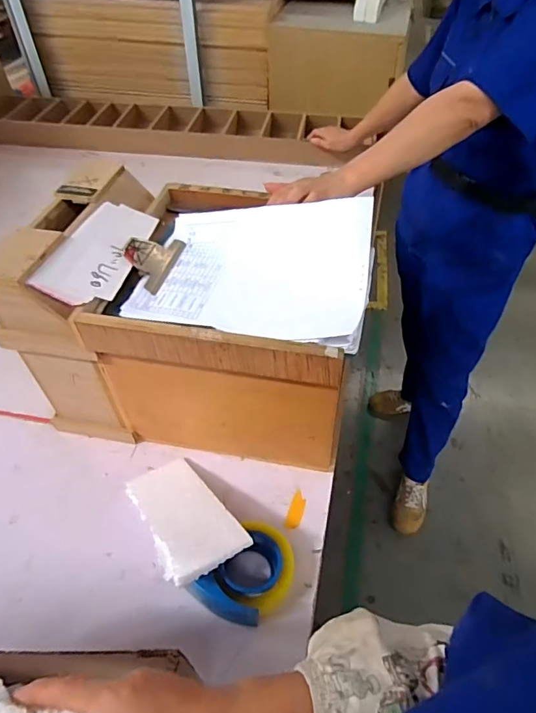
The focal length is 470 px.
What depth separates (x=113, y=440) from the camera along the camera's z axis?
0.78m

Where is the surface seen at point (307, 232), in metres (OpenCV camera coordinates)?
(0.053, -0.165, 0.632)

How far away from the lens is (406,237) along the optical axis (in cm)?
117.0

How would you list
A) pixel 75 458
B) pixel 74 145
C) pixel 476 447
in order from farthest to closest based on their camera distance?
pixel 476 447
pixel 74 145
pixel 75 458

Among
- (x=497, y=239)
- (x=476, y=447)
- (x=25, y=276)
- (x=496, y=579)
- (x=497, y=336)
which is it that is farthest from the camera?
(x=497, y=336)

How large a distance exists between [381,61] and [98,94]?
1072mm

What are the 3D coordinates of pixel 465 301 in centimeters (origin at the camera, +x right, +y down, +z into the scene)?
(47.6, -13.1, 110.9)

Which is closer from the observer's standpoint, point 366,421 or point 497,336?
point 366,421

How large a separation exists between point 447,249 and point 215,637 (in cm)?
89.7

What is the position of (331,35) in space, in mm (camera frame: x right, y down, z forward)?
(199, -997, 1487)

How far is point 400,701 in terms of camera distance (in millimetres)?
279

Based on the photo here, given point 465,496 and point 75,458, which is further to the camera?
point 465,496

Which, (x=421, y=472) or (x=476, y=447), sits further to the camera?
(x=476, y=447)

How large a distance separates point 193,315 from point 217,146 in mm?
1019

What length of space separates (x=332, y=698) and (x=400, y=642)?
0.07 m

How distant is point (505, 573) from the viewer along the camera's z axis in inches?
53.67

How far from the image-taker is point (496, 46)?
31.14 inches

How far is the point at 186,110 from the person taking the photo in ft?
5.28

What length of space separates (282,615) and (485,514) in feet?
3.88

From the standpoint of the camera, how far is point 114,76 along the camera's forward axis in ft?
6.05

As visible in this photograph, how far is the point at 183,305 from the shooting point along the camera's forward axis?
611 mm

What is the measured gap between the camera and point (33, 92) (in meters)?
1.87

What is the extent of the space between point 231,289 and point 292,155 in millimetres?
919
